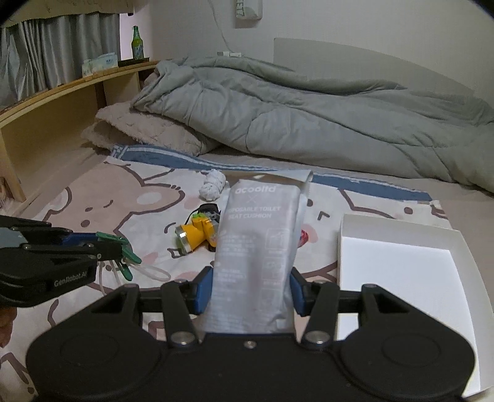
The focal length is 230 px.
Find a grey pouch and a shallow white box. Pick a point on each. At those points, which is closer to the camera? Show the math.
Grey pouch: at (261, 219), depth ≈ 13.7 cm
Shallow white box: at (428, 265), depth ≈ 32.6 cm
Comparison: 13.7 < 32.6
Closer: grey pouch
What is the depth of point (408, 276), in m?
0.317
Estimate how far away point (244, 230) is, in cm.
13.7
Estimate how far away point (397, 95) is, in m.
0.738
